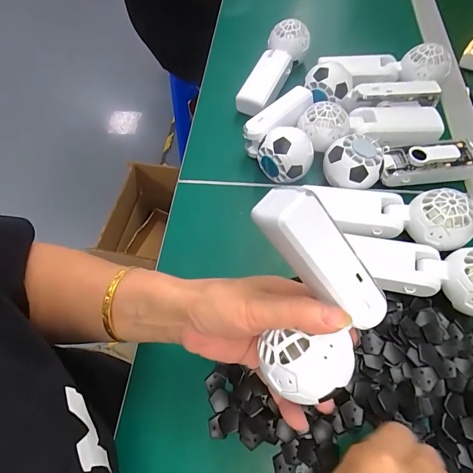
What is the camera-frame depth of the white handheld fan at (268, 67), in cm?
46.0
